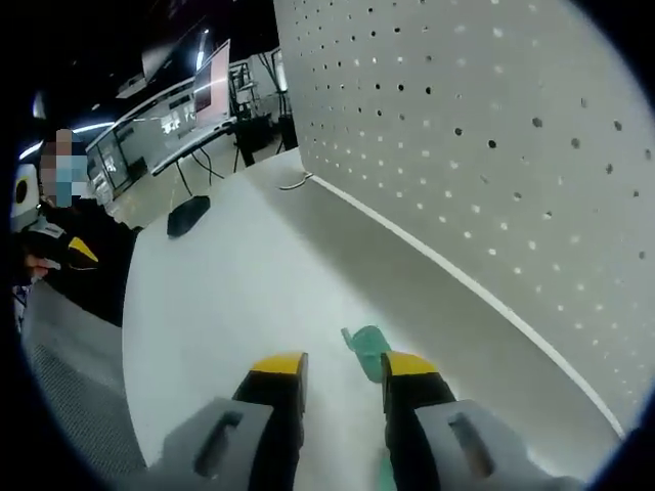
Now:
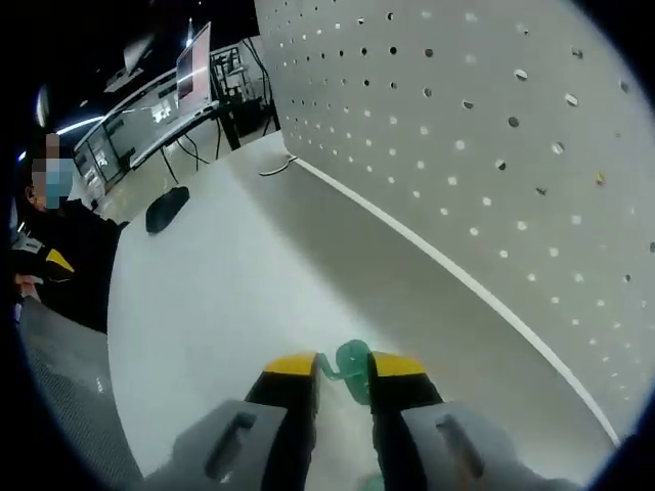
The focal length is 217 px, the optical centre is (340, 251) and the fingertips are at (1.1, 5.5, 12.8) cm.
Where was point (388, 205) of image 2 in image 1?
[396, 216]
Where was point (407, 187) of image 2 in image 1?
[413, 200]
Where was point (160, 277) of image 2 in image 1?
[183, 276]
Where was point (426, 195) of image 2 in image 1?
[428, 207]
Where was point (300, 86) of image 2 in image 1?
[320, 110]
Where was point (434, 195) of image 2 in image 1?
[434, 206]
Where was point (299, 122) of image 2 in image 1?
[317, 142]
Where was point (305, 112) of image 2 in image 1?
[324, 133]
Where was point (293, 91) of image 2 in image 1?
[313, 114]
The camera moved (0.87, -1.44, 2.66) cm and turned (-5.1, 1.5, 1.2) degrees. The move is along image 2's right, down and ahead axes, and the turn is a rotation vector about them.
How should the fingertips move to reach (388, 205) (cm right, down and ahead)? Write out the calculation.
Match in image 1: (396, 216)
Lens distortion: too large to triangulate
Depth by eye ~ 18.7 cm
Right of the camera ~ 4.3 cm
Down from the camera ~ -4.1 cm
From the fingertips = (right, down, depth) - fingertips = (4.3, -4.1, 18.7) - (1.1, 5.5, 12.8) = (3.2, -9.6, 5.9) cm
Between the fingers? no
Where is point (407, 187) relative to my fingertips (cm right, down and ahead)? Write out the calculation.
Match in image 1: (413, 200)
Lens distortion: small
Without the rotation = (413, 200) rotated by (5.1, -1.5, -1.2) degrees = (407, 178)
Parallax in y = 178 - 187 = -9 px, too small to triangulate
Depth by eye ~ 15.5 cm
Right of the camera ~ 5.1 cm
Down from the camera ~ -4.9 cm
From the fingertips = (right, down, depth) - fingertips = (5.1, -4.9, 15.5) - (1.1, 5.5, 12.8) = (4.0, -10.4, 2.7) cm
Between the fingers? no
